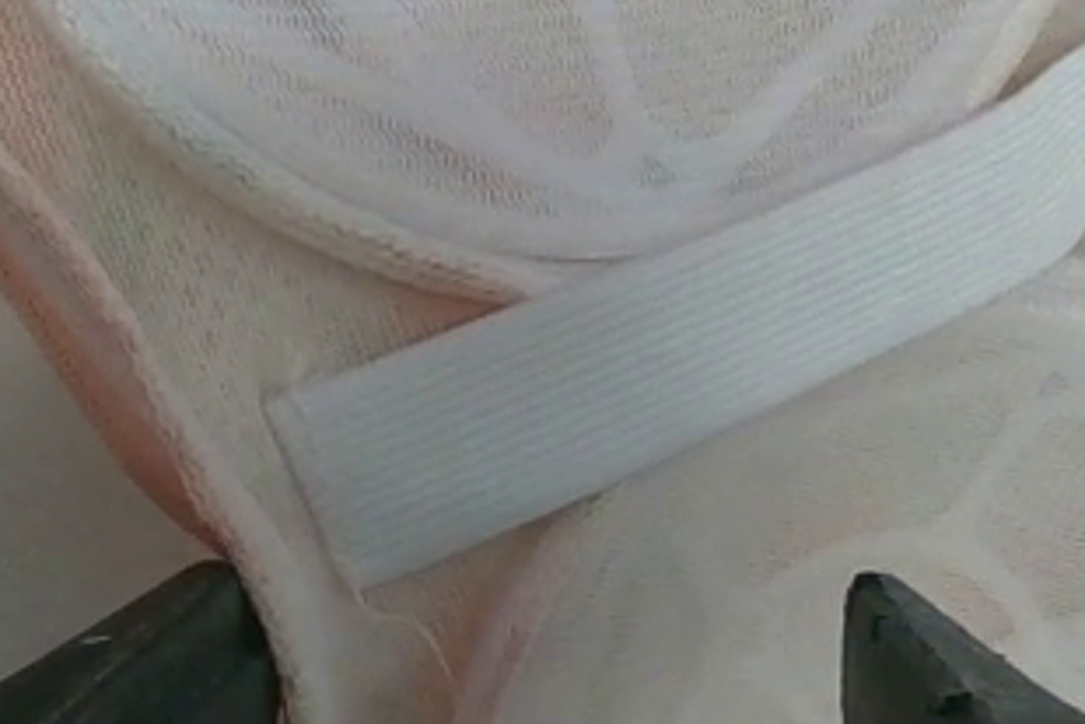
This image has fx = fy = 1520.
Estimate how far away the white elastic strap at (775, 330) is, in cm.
18.8
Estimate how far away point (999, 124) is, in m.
0.198
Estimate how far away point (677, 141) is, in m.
0.182
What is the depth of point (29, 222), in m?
0.147
